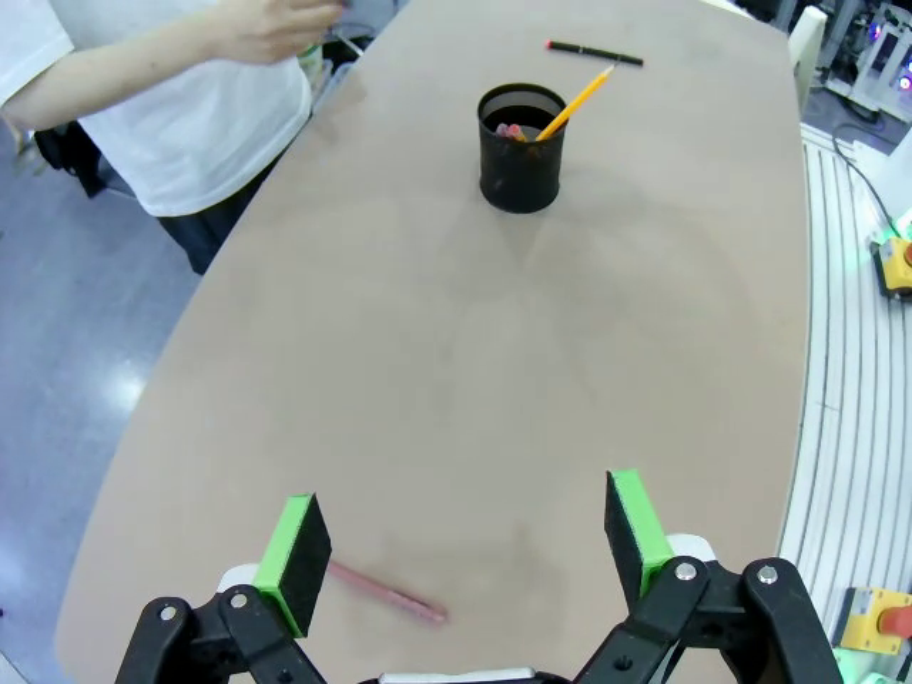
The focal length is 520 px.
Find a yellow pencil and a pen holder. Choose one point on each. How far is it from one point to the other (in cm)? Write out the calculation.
Yellow pencil: at (559, 120), depth ≈ 39.9 cm
Pen holder: at (520, 171), depth ≈ 44.6 cm
Difference in the image plane ≈ 4.2 cm
Depth difference = 44.6 - 39.9 = 4.7 cm
Distance = sqrt(difference in the image plane^2 + depth difference^2) = sqrt(4.2^2 + 4.7^2) = 6.3 cm
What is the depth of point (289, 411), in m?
0.438
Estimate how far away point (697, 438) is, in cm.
40.3
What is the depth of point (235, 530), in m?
0.399
